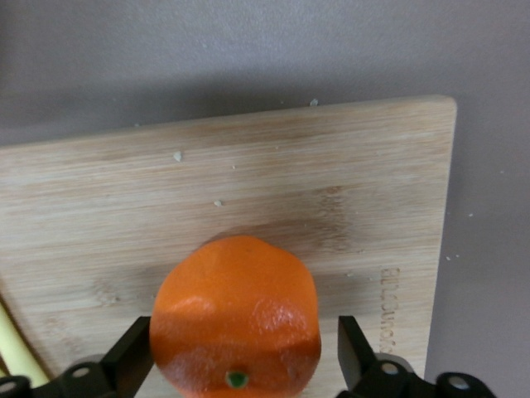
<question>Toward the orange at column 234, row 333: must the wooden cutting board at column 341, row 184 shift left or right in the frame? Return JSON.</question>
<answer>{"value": "left"}</answer>
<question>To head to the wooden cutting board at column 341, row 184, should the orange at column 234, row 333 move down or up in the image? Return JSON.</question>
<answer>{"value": "up"}</answer>
